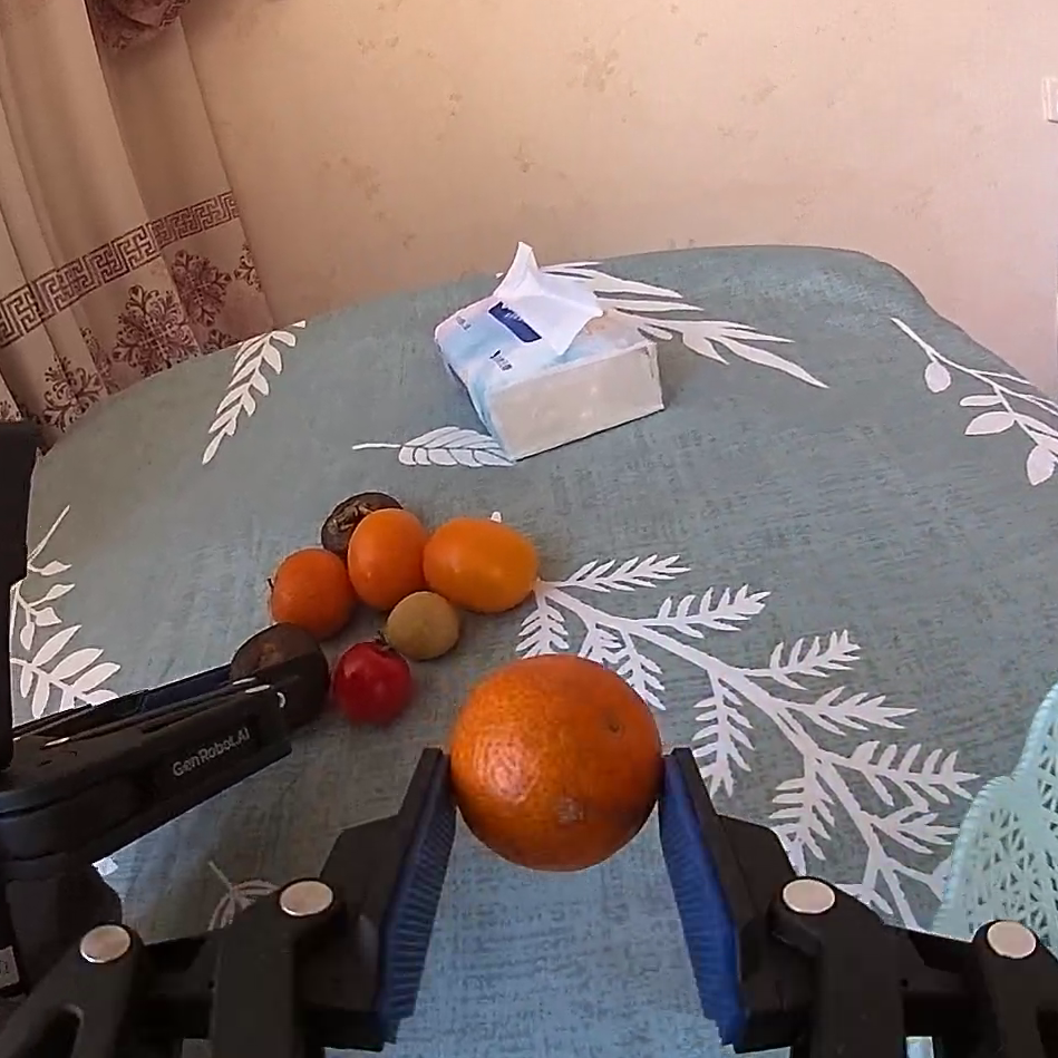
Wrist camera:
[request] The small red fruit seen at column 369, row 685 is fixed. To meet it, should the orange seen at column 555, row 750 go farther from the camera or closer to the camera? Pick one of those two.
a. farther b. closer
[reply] a. farther
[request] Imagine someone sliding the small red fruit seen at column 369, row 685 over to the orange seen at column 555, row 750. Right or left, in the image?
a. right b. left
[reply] a. right
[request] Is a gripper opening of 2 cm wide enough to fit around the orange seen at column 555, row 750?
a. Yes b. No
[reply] b. No
